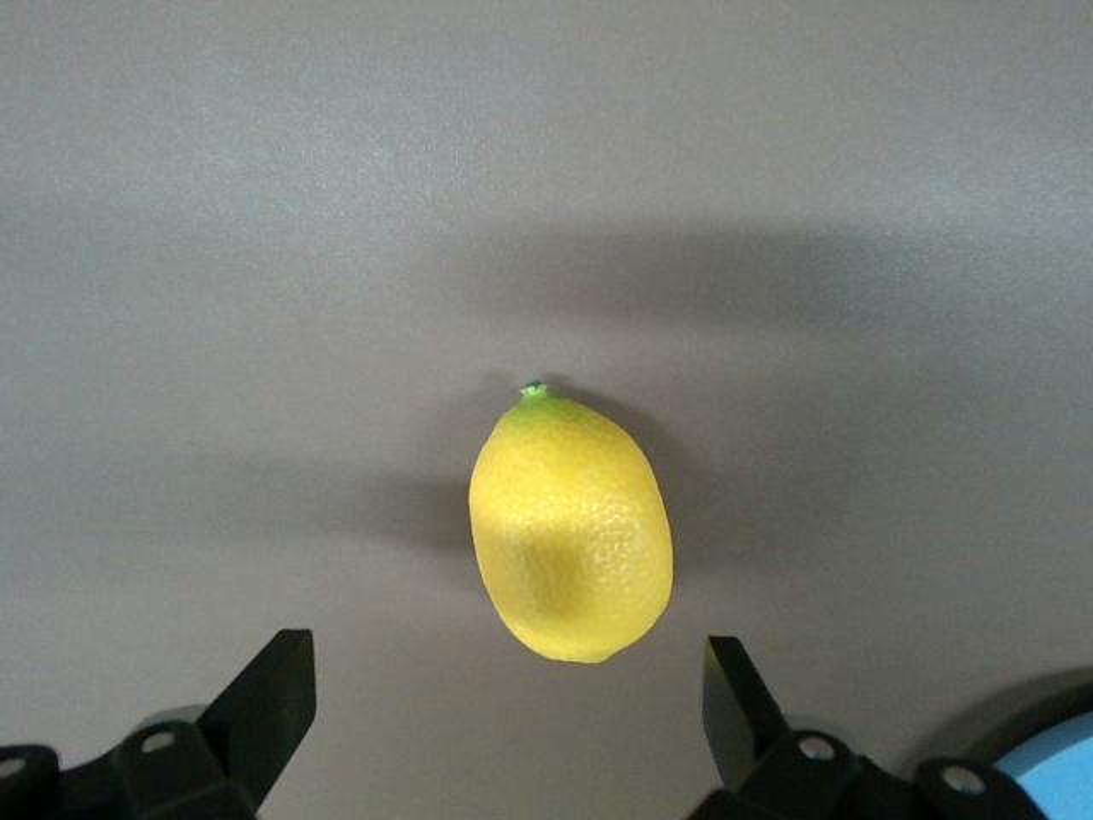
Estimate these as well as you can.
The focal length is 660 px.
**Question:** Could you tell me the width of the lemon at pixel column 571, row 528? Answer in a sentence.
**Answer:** The lemon at pixel column 571, row 528 has a width of 62 mm.

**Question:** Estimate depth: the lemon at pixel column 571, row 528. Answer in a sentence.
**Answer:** Looking through the camera, the lemon at pixel column 571, row 528 is about 192 mm away.

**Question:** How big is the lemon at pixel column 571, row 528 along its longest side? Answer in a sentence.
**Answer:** The longest measurement of the lemon at pixel column 571, row 528 is around 91 mm.

